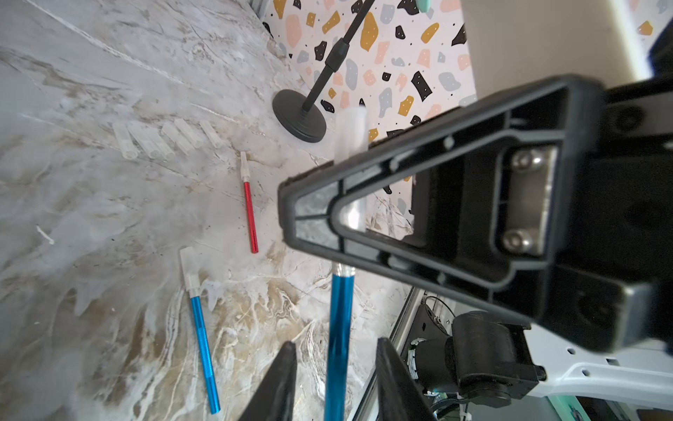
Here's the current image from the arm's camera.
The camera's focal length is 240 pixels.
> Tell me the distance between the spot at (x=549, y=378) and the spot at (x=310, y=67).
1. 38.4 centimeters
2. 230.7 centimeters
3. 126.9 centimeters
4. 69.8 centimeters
4
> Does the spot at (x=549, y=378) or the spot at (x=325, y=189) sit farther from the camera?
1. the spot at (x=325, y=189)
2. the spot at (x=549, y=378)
2
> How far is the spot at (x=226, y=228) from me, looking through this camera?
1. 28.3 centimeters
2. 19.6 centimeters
1
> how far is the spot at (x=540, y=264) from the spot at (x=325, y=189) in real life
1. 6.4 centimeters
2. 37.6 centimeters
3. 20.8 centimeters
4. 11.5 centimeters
1
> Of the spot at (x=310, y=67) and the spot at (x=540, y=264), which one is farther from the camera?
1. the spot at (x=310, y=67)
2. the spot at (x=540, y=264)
1
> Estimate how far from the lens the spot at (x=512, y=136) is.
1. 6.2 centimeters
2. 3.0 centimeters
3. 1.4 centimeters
1
